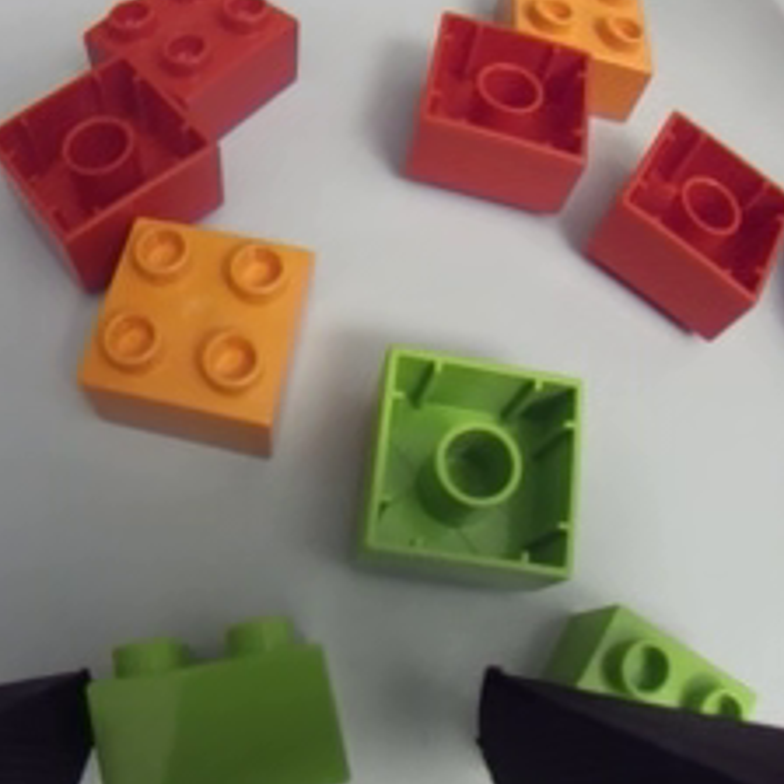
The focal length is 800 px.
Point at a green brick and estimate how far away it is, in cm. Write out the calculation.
Location: (218, 726)
Opposite edges: (96, 742), (334, 696)
Apparent span = sqrt((334 - 96)^2 + (742 - 696)^2) = 242 px
Real span ≈ 3.1 cm
Distance from the camera = focal length * real span / apparent span = 800 * 3.1 / 242 = 10.2 cm
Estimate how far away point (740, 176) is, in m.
0.134
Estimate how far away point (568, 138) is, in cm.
13.4
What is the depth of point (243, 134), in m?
0.154
